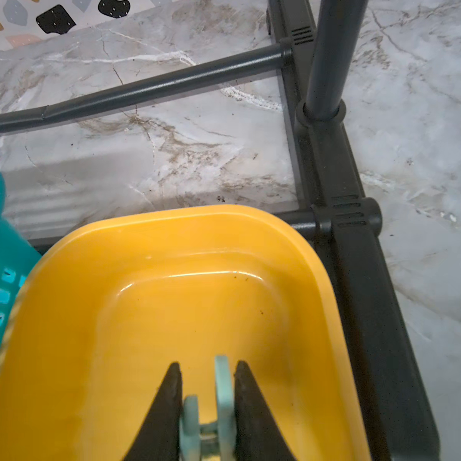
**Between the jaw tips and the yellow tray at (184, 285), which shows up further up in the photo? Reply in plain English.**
In the photo, the yellow tray at (184, 285) appears further up.

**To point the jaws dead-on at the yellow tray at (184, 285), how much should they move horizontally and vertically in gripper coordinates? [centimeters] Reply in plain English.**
In the end effector's frame, pointing the fingers straight at the yellow tray at (184, 285) calls for a shift of 1.9 cm left and 3.0 cm down.

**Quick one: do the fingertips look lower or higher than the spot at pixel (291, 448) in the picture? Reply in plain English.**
The fingertips are higher in the picture.

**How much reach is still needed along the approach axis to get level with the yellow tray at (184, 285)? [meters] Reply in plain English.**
Depth-wise, along the approach, the yellow tray at (184, 285) lies in front of the fingers by 0.087 m.

